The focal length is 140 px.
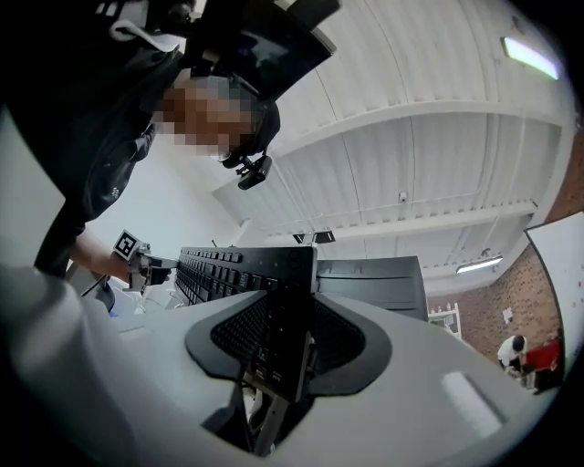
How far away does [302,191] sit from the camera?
1951mm

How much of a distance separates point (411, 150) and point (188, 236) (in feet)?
10.192

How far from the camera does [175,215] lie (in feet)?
5.458

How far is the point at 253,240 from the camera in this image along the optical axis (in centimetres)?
268.4

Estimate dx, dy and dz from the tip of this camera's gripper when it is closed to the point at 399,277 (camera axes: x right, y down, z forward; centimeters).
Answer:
(48.3, 15.8, 39.5)

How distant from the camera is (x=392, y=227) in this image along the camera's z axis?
178.5cm

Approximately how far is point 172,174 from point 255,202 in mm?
1447

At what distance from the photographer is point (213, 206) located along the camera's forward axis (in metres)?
2.262

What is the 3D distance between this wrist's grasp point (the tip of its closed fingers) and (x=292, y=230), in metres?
2.585

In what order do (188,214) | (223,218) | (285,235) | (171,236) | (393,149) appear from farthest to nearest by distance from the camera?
(285,235) > (223,218) > (188,214) > (171,236) > (393,149)

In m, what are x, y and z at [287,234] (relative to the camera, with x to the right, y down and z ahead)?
(-0.083, 0.095, 2.803)

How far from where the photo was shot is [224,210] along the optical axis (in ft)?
8.134

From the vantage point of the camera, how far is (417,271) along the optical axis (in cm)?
47.9

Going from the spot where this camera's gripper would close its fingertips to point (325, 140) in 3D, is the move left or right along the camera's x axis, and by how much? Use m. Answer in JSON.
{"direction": "right", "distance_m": 0.379}

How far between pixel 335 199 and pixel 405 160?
102.0cm

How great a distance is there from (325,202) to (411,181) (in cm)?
120.2

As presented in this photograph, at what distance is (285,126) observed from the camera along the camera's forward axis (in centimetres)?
134.0

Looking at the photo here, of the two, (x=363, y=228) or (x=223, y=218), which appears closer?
(x=363, y=228)

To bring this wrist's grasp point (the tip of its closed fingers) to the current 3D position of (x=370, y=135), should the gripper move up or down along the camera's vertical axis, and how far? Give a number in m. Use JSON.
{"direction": "up", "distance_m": 1.048}

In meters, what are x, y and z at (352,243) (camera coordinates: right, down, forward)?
(1.136, 0.258, 2.437)

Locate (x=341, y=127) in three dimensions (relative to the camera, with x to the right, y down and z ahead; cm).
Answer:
(44.8, -92.7, 102.6)

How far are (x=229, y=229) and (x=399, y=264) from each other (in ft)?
8.521

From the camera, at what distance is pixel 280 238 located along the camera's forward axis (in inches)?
111.98

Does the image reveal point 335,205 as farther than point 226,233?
No

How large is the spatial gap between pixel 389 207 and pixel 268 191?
1819mm

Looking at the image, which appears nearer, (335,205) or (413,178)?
(413,178)

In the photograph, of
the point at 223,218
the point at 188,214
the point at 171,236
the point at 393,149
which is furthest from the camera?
the point at 223,218
